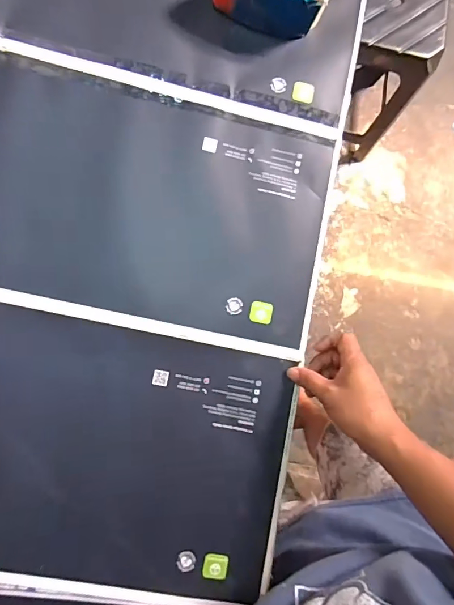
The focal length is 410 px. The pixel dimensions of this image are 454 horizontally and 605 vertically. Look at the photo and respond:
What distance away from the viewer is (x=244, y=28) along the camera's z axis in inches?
20.17

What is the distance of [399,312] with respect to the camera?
4.422ft

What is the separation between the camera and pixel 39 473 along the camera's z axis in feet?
1.462

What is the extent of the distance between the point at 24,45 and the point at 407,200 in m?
1.257

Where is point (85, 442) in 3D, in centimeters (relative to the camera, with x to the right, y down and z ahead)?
(-15.8, 15.6, 45.7)

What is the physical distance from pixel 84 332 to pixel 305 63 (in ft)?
1.426

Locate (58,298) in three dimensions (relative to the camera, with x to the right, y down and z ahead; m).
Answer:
(-0.197, -0.005, 0.470)

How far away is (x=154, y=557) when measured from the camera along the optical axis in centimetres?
45.8

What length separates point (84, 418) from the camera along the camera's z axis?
45.9 cm

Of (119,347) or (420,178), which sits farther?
(420,178)

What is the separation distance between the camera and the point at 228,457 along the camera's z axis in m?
0.472

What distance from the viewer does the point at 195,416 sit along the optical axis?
0.470 metres

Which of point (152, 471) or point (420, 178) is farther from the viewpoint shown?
point (420, 178)

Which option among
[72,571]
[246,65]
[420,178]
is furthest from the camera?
[420,178]

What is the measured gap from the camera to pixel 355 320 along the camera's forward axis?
1325 millimetres

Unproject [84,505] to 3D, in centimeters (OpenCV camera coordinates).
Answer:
(-15.6, 22.1, 45.0)

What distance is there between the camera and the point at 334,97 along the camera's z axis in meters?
0.509

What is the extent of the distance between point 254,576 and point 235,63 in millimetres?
603

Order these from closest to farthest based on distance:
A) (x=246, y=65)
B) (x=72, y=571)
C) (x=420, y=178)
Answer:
(x=72, y=571)
(x=246, y=65)
(x=420, y=178)

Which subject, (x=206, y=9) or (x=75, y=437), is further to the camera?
(x=206, y=9)

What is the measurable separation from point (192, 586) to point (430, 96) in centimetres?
164.1

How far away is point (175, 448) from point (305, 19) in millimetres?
538

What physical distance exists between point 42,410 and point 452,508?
412mm
